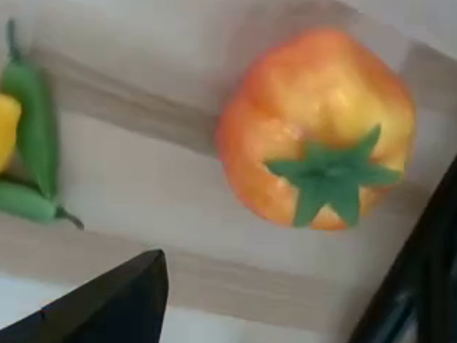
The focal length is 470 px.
Query: Depth reading at the pepper at (313,126)? Round it. Tell me briefly.
Result: Close to 17 centimeters.
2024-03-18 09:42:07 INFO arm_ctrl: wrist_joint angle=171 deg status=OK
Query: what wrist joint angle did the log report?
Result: The log reported a wrist joint angle of 171 deg.
Query: Let me know whether the pepper at (313,126) exceeds 4 centimeters in width. (yes/no)
Result: yes
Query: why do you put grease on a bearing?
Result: Grease cuts friction and wear between the moving parts.
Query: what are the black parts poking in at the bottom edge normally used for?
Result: Gripping and picking things up
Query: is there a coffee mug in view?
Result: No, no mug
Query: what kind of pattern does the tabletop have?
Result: Light wood-like bands
